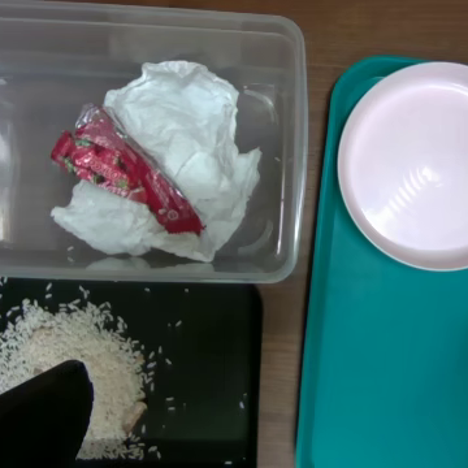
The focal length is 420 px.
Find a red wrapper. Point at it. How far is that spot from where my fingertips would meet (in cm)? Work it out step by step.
Where the fingertips would meet: pixel (291, 384), depth ≈ 9.5 cm
Red wrapper: pixel (95, 154), depth ≈ 34.6 cm
Ahead = object depth - fingertip depth = 34.6 - 9.5 = 25.1 cm
Right of the fingertips ≈ -16.3 cm
Down from the fingertips ≈ -10.0 cm
Total distance = √(ahead² + right² + down²) = √(25.1² + (-16.3)² + (-10.0)²) = 31.6 cm
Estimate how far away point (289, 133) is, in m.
0.386
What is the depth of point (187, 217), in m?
0.342
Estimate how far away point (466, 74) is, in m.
0.378
